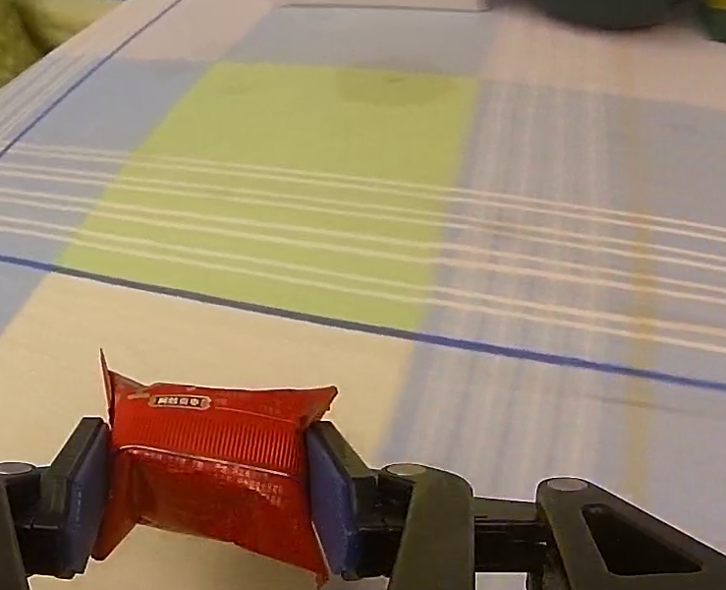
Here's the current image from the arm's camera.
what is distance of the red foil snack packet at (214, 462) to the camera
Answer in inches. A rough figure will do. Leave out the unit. 5
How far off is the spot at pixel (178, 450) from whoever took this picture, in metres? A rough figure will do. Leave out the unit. 0.13
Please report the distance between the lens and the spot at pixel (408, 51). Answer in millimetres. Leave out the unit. 391
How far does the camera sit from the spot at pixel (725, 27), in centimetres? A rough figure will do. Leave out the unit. 38
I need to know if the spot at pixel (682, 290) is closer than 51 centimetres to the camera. Yes
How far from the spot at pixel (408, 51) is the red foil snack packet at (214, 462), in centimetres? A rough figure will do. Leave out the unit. 31
